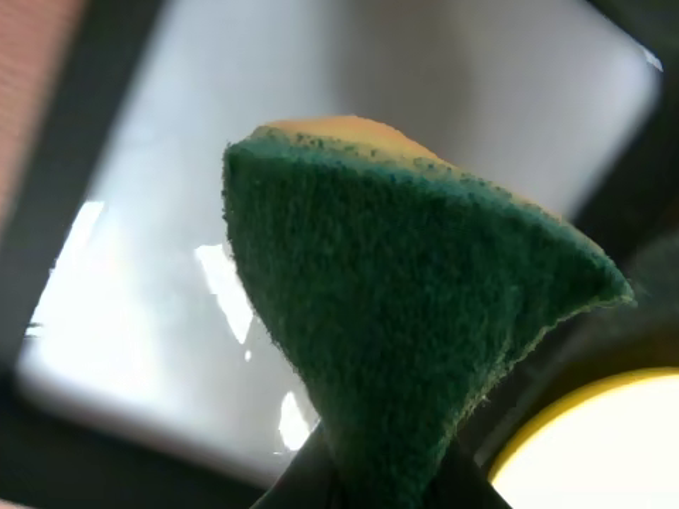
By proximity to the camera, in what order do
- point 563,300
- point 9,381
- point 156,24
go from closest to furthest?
1. point 563,300
2. point 156,24
3. point 9,381

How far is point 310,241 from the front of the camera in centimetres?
6.3

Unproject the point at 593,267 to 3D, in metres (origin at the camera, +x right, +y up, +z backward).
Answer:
(0.037, -0.002, -0.064)

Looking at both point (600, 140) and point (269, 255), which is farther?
point (600, 140)

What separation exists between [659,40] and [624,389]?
15.7 cm

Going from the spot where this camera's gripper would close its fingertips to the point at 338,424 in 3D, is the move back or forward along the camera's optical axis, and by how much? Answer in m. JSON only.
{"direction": "back", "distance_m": 0.026}

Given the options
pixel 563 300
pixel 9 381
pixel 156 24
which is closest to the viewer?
pixel 563 300

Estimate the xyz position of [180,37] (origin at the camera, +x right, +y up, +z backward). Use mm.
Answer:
(-54, 75, -164)

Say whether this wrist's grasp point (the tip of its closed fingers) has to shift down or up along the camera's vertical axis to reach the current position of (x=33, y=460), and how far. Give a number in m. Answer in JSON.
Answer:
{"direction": "down", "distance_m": 0.049}

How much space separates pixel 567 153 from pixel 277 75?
0.118 m

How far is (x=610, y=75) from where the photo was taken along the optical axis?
0.167m

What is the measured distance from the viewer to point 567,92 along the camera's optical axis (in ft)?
0.558

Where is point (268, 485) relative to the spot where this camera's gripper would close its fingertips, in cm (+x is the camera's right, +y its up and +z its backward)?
(-4.4, -8.2, -13.9)

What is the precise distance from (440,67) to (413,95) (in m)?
0.014

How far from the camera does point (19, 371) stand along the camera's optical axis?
204 millimetres

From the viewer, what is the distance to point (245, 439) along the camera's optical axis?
22.3 centimetres

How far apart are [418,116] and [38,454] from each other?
20.5 centimetres

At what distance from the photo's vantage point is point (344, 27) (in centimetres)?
16.3

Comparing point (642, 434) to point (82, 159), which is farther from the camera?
point (642, 434)

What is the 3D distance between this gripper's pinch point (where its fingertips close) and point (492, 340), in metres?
0.040

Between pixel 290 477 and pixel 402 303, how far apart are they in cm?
3.3

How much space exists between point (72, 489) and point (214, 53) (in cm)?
18.0

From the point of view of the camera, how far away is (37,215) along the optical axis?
16.2 cm

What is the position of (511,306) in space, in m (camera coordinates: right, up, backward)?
(0.025, -0.007, -0.064)

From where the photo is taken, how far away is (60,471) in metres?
0.198

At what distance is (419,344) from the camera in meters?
0.063

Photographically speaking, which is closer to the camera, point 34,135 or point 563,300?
point 563,300
